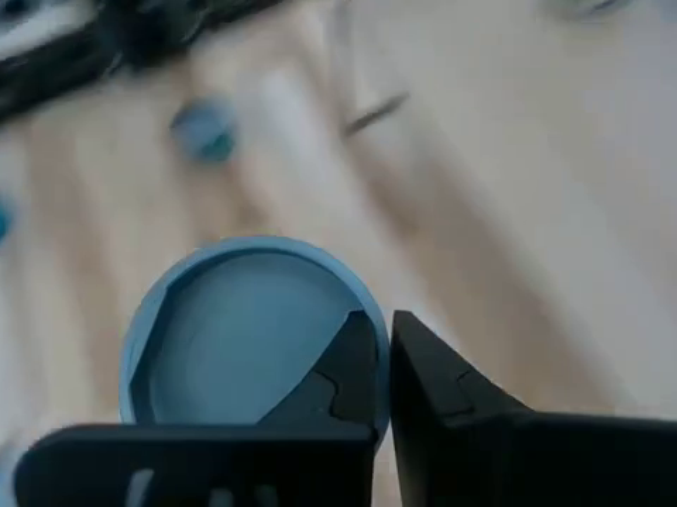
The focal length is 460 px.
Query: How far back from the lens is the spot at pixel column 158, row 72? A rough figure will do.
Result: 0.55 metres
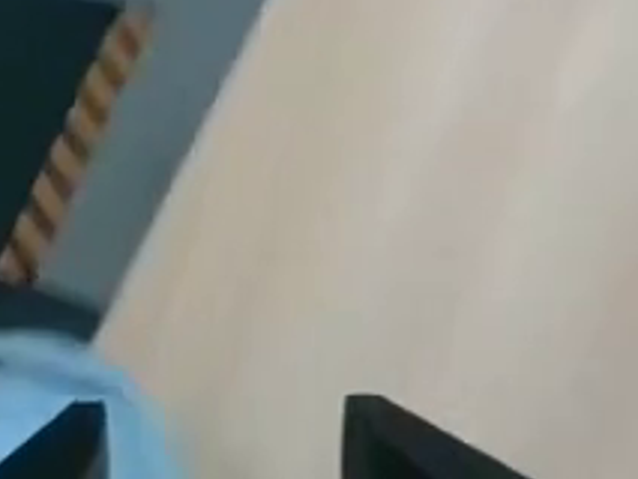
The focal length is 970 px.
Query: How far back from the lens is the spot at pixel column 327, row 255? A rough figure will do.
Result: 0.27 metres
